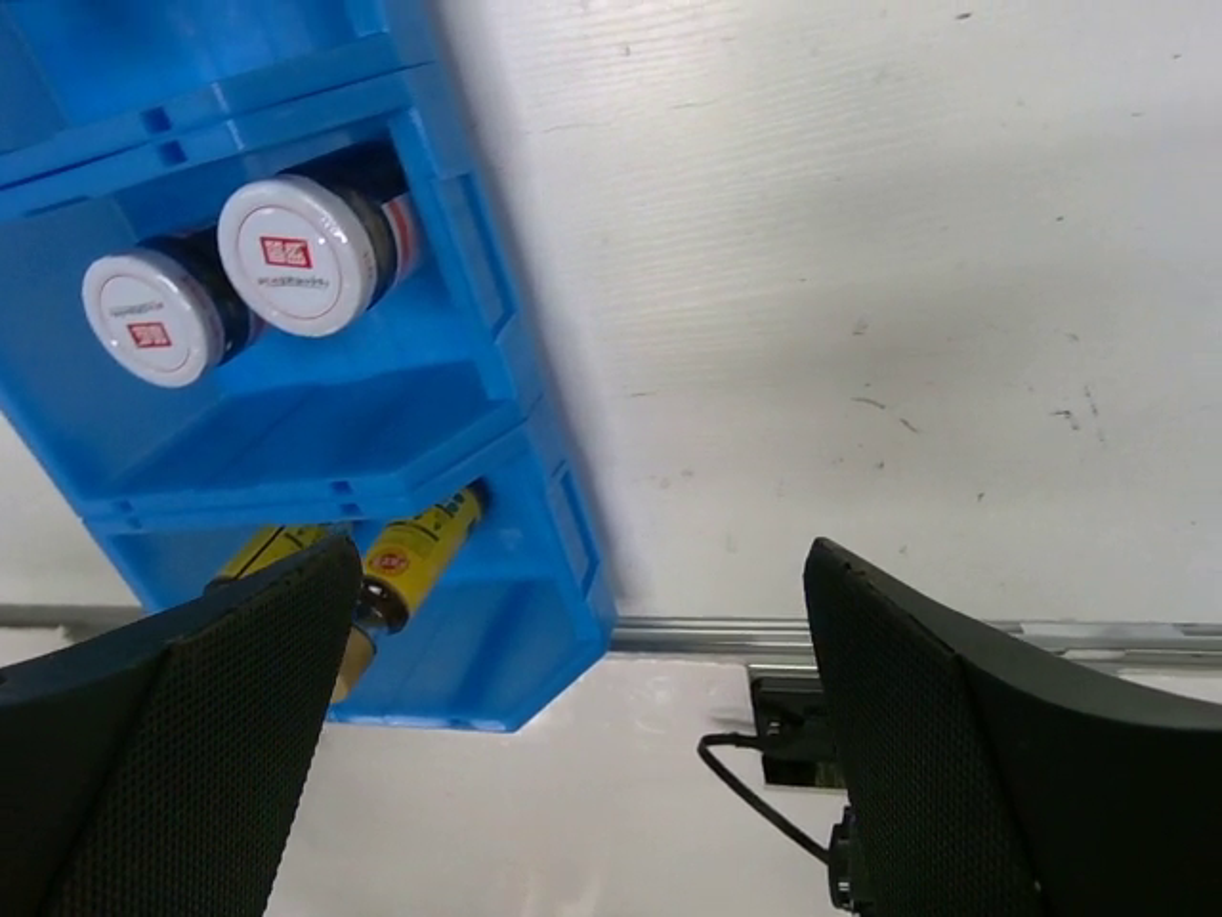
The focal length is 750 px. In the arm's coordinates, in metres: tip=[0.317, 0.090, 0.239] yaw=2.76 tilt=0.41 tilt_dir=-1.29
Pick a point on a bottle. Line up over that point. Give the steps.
Bottle: pixel (319, 237)
Going straight down, the gripper lands at: (731, 245)
Gap right in the picture ~ -0.141 m
Gap up in the picture ~ 0.018 m
Picture right, in the arm's axes = (cos(yaw), sin(yaw)) = (cos(2.76), sin(2.76)) = (-0.928, 0.372)
Picture up, in the arm's axes = (-sin(yaw), cos(yaw)) = (-0.372, -0.928)
Move = gap right * picture right + gap up * picture up = -0.141 * (-0.928, 0.372) + 0.018 * (-0.372, -0.928) = (0.124, -0.069) m
Target = tip + move = (0.317, 0.090) + (0.124, -0.069) = (0.441, 0.021) m
Distance to move = sqrt(0.124**2 + (-0.069)**2) = 0.142 m
Lined up to begin with (within 0.02 m)? 0.142 >= 0.02, so no
